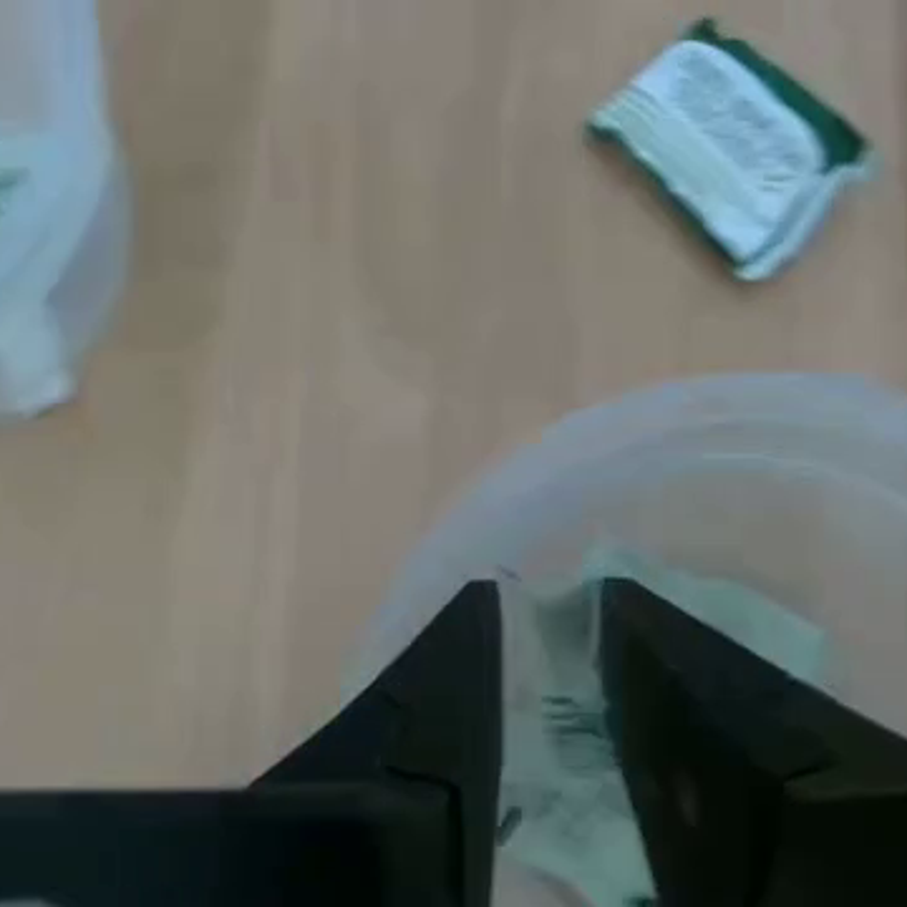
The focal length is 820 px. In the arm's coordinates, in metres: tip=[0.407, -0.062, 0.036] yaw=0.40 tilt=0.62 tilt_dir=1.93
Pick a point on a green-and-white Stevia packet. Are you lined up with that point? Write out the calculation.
Green-and-white Stevia packet: at (553, 719)
Spot straight below the gripper: (517, 628)
Error right in the picture ≈ 0.006 m
Error up in the picture ≈ -0.017 m
Picture right, in the arm's axes = (cos(yaw), sin(yaw)) = (cos(0.40), sin(0.40)) = (0.921, 0.389)
Picture up, in the arm's axes = (-sin(yaw), cos(yaw)) = (-0.389, 0.921)
Move = error right × picture right + error up × picture up = 0.006 × (0.921, 0.389) + (-0.017) × (-0.389, 0.921) = (0.012, -0.013) m
New position = tip + move = (0.407, -0.062) + (0.012, -0.013) = (0.419, -0.075) m
Length of the move = √(0.012² + (-0.013)²) = 0.018 m
Lined up (within 0.02 m)? 0.018 < 0.02, so yes
